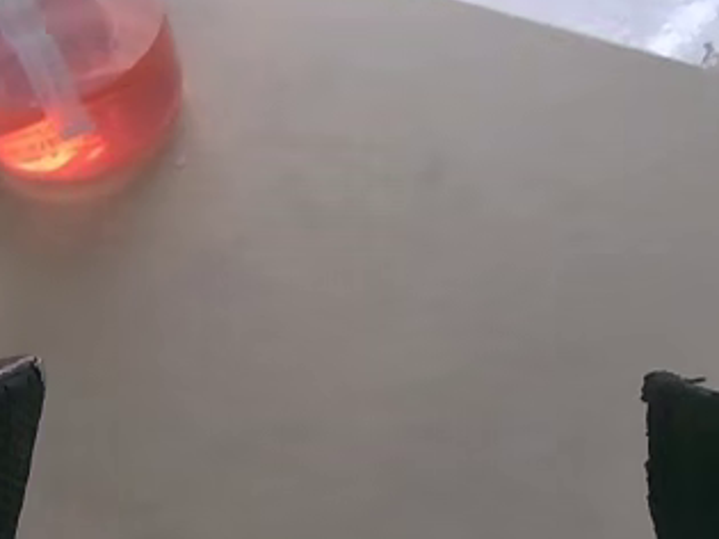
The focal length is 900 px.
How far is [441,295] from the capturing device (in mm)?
229

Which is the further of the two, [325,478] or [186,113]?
[186,113]

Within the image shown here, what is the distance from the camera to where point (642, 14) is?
301 millimetres

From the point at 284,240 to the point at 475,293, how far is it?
5.3cm

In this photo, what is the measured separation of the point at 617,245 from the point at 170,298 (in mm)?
115

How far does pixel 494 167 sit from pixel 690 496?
0.564 ft

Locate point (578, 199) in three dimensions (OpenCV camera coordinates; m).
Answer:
(0.057, -0.018, 0.249)

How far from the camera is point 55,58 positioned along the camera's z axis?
23.5 cm

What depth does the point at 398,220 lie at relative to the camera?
0.809 ft

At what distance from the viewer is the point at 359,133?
27.1 centimetres

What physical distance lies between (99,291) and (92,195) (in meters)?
0.04

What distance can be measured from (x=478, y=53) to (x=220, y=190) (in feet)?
0.31

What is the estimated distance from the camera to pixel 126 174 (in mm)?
266

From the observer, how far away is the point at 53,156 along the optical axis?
254 mm

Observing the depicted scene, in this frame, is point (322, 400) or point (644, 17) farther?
point (644, 17)

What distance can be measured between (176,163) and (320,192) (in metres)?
0.05

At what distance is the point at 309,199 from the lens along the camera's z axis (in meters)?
0.25

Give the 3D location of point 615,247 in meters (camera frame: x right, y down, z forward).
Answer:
(0.064, -0.005, 0.237)

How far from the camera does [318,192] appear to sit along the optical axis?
255 mm

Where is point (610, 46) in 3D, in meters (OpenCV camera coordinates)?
(0.076, -0.067, 0.294)
